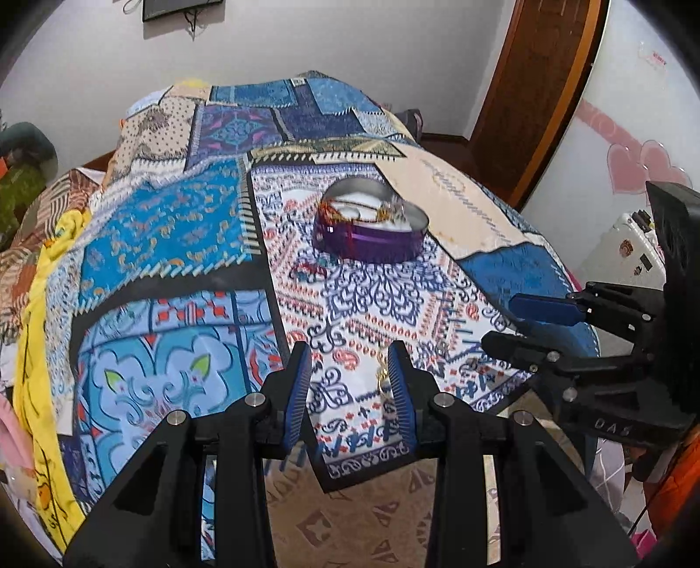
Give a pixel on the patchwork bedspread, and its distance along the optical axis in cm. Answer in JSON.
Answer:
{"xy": [175, 227], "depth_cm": 23.0}

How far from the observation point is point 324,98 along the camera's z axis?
2.087 feet

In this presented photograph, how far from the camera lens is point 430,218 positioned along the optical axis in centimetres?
29.7

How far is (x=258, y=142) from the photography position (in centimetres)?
46.1

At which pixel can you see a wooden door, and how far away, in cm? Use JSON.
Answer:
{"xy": [538, 88], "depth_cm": 109.9}

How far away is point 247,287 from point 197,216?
126 millimetres

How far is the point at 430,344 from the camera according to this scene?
181 millimetres

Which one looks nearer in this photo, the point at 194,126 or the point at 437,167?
the point at 437,167

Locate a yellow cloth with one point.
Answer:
[40,306]

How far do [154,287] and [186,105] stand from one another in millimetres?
569

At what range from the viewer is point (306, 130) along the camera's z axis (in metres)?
0.541

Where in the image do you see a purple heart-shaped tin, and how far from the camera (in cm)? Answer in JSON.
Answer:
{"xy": [372, 245], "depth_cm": 21.3}

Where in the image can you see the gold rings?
(382, 378)

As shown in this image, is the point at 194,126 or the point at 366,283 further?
the point at 194,126

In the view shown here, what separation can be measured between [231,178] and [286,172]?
0.260ft

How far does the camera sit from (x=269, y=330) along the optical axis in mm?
184

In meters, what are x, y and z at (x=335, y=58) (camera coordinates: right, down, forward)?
(-0.088, -1.255, 1.128)

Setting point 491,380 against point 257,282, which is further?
point 257,282

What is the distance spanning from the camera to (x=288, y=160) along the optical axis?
31.7 centimetres

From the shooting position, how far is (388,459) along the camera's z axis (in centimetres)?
12.1

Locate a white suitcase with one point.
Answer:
(635, 245)

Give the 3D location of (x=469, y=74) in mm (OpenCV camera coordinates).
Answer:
(900, -1573, 1435)

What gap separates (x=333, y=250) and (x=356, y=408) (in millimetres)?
125
